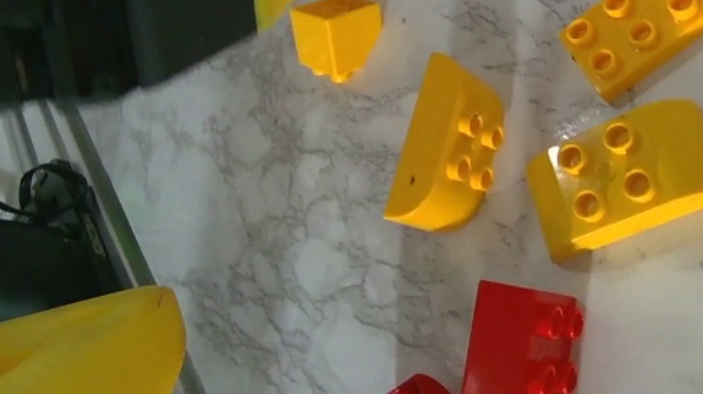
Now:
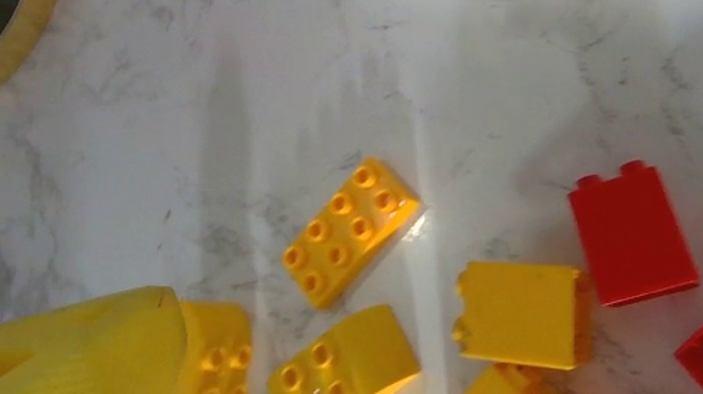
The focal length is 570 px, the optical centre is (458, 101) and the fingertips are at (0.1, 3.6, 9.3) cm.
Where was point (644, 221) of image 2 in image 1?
out of view
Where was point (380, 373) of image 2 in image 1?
[693, 175]
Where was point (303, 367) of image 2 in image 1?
[588, 149]
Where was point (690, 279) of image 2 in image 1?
out of view
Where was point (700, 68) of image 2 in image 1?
out of view
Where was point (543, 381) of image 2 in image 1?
out of view
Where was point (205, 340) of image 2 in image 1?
[465, 99]
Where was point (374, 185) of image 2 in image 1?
out of view
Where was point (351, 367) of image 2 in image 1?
[656, 159]
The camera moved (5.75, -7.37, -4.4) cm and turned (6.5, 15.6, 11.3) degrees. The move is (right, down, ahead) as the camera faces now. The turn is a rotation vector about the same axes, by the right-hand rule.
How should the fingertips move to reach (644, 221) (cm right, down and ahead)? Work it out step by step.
Same point in image 1: out of view, so can't triangulate
Estimated depth ≈ 18.4 cm
Right of the camera = (x - centre x) × depth / focal length = (644 - 458) × 18.4 / 570 = 6.0 cm
Down from the camera = (y - centre y) × depth / focal length = (221 - 101) × 18.4 / 570 = 3.9 cm
From the fingertips = (right, down, depth) - fingertips = (6.0, 3.9, 18.4) - (0.1, 3.6, 9.3) = (5.9, 0.3, 9.1) cm
Between the fingers? no
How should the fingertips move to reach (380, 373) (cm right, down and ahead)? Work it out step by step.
Same point in image 1: (693, 175)
Lens distortion: small
Corrected for the turn = (693, 175) rotated by (-6.5, -15.6, -11.3) degrees = (544, 204)
Disparity in y = 204 - 373 = -169 px
Pixels from centre = 204 - 101 = 103 px
Depth = (focal length × move down - pixels from centre × move ahead) / disparity = (570 × (-7.37) - 103 × (-4.4)) / (-169) = (-4200.9 - (-453.2)) / (-169) = -3747.7 / (-169) = 22.2 cm
Right of the camera = (x - centre x) × depth / focal length = (380 - 458) × 22.2 / 570 = -3.0 cm
Down from the camera = (y - centre y) × depth / focal length = (373 - 101) × 22.2 / 570 = 10.6 cm
From the fingertips = (right, down, depth) - fingertips = (-3.0, 10.6, 22.2) - (0.1, 3.6, 9.3) = (-3.1, 7.0, 12.9) cm
Between the fingers? no
